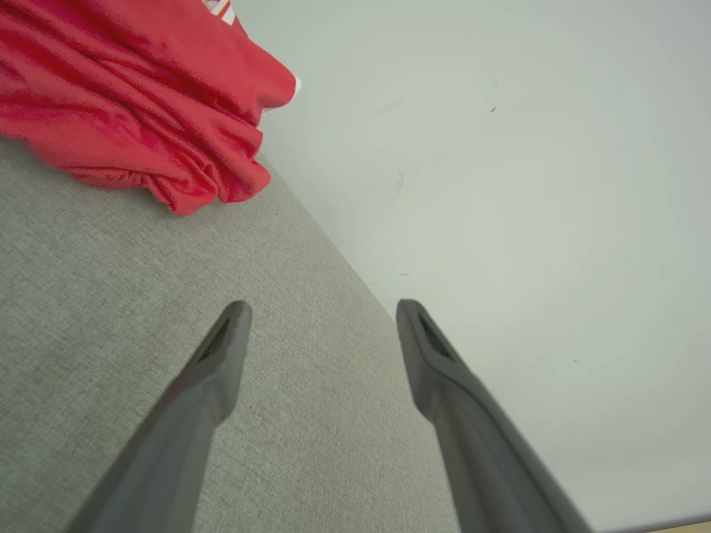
<question>How far away from the viewer does the surface at column 168, row 74 sit (centimeters)? Format: JSON</question>
<answer>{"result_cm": 15.7}</answer>
<question>How far does the camera sit from the surface at column 146, row 175 (centimeters)? Format: JSON</question>
<answer>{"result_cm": 15.9}</answer>
<question>what depth is the surface at column 492, row 311 at
In centimeters, please. Format: JSON</question>
<answer>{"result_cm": 72.8}</answer>
